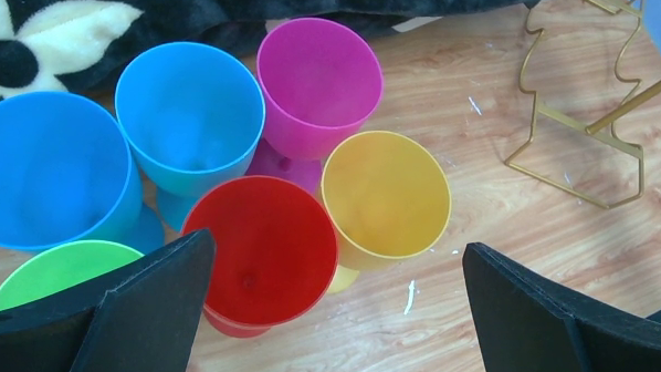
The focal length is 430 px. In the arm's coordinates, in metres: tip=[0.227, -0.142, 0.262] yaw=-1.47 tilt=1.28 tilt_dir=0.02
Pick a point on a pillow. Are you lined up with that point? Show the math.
Pillow: at (75, 0)
Where the gripper would land if lowered vertically: (285, 300)
Error right in the image ~ -0.150 m
Error up in the image ~ 0.171 m
Image right, in the arm's axes = (cos(yaw), sin(yaw)) = (cos(-1.47), sin(-1.47)) = (0.101, -0.995)
Image up, in the arm's axes = (-sin(yaw), cos(yaw)) = (0.995, 0.101)
Move = error right * image right + error up * image up = -0.150 * (0.101, -0.995) + 0.171 * (0.995, 0.101) = (0.155, 0.167) m
Goal = tip + move = (0.227, -0.142) + (0.155, 0.167) = (0.382, 0.025) m
Distance to move = sqrt(0.155**2 + 0.167**2) = 0.228 m
Lined up (within 0.02 m)? 0.228 >= 0.02, so no
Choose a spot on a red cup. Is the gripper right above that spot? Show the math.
Red cup: at (274, 266)
Where the gripper would land if lowered vertically: (285, 300)
Error right in the image ~ -0.004 m
Error up in the image ~ 0.029 m
Image right, in the arm's axes = (cos(yaw), sin(yaw)) = (cos(-1.47), sin(-1.47)) = (0.101, -0.995)
Image up, in the arm's axes = (-sin(yaw), cos(yaw)) = (0.995, 0.101)
Move = error right * image right + error up * image up = -0.004 * (0.101, -0.995) + 0.029 * (0.995, 0.101) = (0.028, 0.007) m
Goal = tip + move = (0.227, -0.142) + (0.028, 0.007) = (0.255, -0.135) m
Distance to move = sqrt(0.028**2 + 0.007**2) = 0.029 m
Lined up (within 0.02 m)? 0.029 >= 0.02, so no
